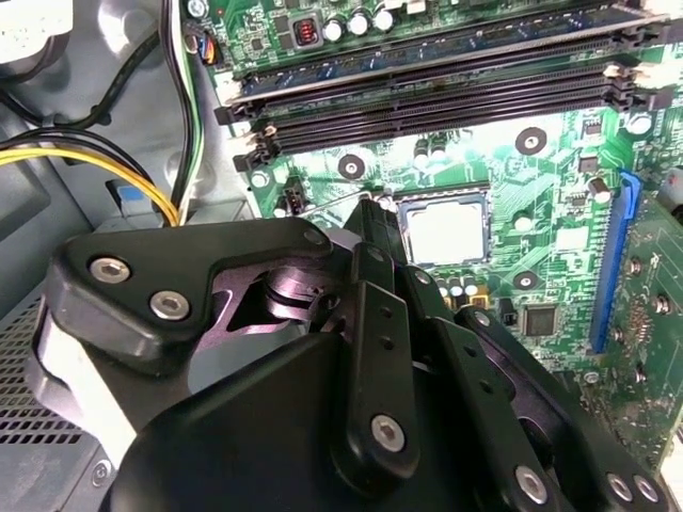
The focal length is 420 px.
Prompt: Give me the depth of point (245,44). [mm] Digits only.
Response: 164

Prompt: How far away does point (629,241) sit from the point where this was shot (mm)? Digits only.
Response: 177

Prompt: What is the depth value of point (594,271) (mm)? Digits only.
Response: 206

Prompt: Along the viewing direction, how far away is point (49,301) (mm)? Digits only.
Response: 70

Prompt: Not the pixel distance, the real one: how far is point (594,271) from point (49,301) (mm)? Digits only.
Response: 221

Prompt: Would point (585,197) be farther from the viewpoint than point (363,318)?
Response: Yes.

